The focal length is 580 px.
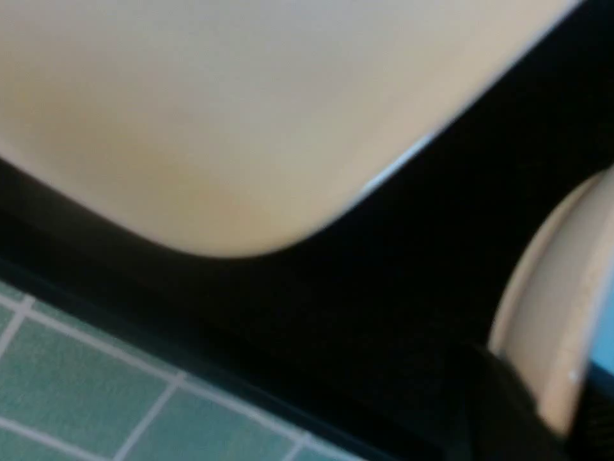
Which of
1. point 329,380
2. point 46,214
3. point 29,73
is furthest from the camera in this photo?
point 329,380

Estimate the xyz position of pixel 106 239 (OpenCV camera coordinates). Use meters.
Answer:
(-0.049, 0.002, 0.140)

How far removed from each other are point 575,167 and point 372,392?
0.275 feet

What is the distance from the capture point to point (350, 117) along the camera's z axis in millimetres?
119

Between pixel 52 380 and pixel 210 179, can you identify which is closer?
pixel 210 179

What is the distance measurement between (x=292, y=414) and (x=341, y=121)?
9.1 cm

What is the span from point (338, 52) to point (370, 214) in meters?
0.045

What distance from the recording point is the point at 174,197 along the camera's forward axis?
0.385 feet

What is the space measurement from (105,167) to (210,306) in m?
0.053

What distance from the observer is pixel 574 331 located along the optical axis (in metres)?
0.099

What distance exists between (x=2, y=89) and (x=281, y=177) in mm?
55

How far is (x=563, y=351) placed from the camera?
0.098m

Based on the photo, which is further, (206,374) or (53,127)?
(206,374)

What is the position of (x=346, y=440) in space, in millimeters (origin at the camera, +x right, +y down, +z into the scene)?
(12, 62, 172)

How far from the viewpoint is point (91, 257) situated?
141 millimetres

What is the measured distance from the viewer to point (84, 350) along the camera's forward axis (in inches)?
6.14

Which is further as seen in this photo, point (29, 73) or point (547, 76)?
point (547, 76)

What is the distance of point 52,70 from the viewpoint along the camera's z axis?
0.365 feet

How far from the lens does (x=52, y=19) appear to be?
0.112 m

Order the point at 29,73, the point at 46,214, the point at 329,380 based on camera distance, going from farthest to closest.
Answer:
the point at 329,380
the point at 46,214
the point at 29,73

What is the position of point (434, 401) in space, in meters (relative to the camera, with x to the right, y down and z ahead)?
(0.039, 0.052, 0.177)

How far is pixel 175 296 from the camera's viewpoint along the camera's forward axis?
0.490 ft
